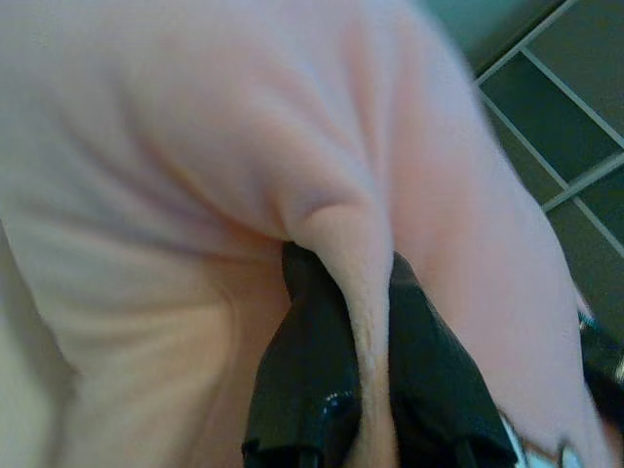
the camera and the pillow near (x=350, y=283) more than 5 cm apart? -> Yes.
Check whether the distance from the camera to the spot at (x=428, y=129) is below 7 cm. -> No.
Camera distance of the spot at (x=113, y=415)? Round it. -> 10 cm.
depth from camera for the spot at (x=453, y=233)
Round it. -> 11 cm.
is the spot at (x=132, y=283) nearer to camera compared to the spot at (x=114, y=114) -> No.
